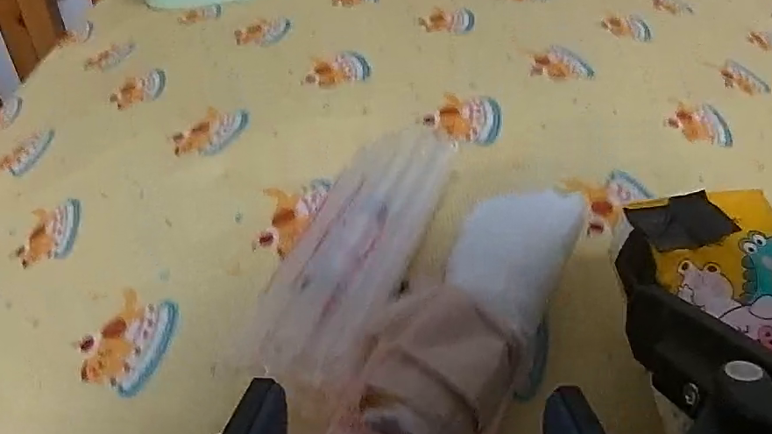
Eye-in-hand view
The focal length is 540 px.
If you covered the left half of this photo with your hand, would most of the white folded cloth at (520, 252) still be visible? yes
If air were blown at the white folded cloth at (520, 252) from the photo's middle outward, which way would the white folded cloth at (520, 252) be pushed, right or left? right
